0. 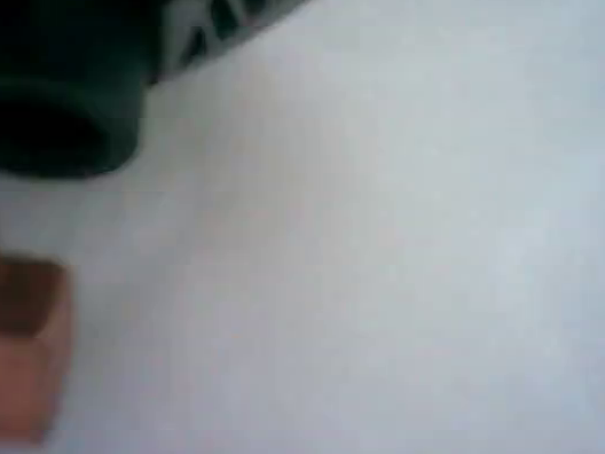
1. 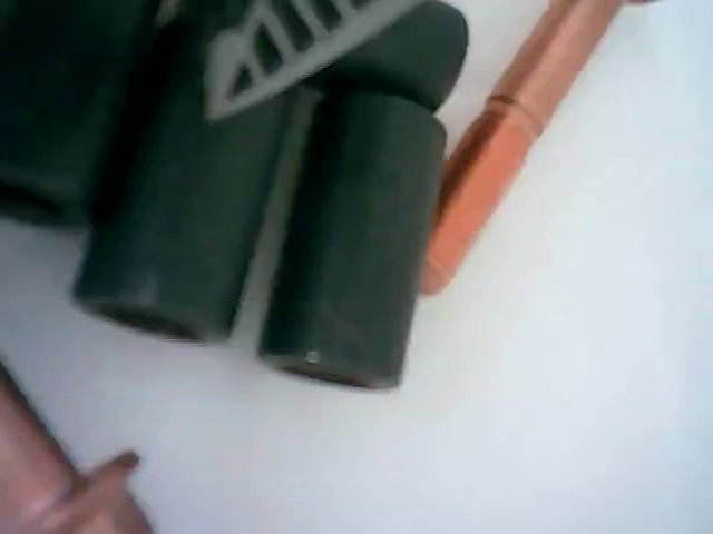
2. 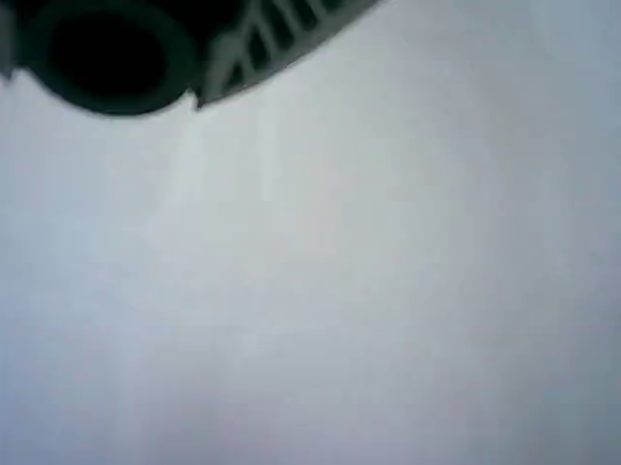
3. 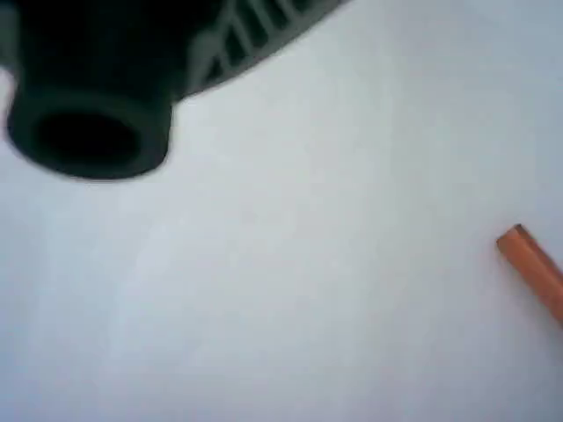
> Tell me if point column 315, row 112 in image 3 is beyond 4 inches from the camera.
yes
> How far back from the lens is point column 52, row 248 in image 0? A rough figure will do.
6 inches.
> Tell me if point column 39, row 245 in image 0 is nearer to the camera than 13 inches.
yes
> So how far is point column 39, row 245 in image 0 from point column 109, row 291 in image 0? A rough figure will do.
Somewhere around 1 inch.
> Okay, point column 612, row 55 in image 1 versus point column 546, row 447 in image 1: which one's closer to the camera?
Point column 612, row 55 in image 1, I think.
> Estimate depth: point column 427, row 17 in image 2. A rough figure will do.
It's about 7 inches away.
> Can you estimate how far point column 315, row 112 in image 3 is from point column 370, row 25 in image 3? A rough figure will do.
approx 2 inches
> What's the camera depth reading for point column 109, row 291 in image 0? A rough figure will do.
About 6 inches from the camera.
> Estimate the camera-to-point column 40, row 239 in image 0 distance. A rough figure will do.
I'd say 6 inches.
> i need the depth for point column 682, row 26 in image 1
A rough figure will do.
It's roughly 4 inches from the lens.
